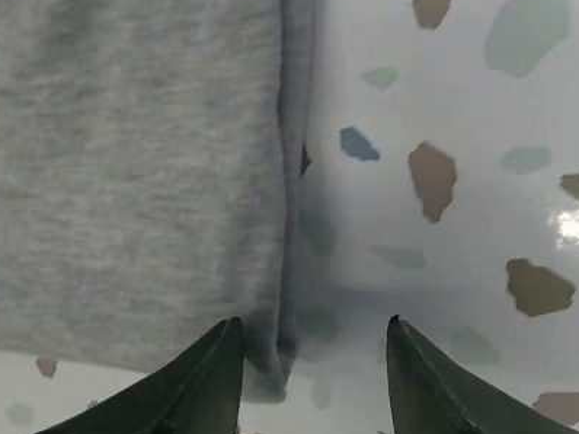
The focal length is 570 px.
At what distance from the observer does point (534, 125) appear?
13.7cm

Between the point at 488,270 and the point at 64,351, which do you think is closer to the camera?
the point at 488,270

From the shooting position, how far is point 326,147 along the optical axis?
154 millimetres

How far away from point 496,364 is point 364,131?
0.249ft

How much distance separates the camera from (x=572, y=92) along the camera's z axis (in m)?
0.132

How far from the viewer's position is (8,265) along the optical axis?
0.182 metres

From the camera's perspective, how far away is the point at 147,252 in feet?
0.539

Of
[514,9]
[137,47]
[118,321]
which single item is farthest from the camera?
[118,321]

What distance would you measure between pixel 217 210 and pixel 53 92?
0.055m

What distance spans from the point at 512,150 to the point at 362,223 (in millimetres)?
43

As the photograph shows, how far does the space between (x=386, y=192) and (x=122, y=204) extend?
0.074 m

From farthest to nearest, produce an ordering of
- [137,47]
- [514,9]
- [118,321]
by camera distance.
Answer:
[118,321] → [137,47] → [514,9]

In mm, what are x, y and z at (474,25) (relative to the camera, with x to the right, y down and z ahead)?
(43, -44, 134)

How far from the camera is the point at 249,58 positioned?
5.52 inches

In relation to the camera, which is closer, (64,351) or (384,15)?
(384,15)

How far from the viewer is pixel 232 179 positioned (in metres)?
0.149

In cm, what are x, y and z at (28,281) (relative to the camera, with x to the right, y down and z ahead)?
(-8.1, 2.0, 18.0)

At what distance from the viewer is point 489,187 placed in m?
0.144

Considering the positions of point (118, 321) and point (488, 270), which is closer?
point (488, 270)

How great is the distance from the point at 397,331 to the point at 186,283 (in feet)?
0.206

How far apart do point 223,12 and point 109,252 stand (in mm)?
75

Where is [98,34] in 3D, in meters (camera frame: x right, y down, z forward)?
(-0.049, -0.047, 0.153)

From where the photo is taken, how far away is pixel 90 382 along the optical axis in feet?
0.677
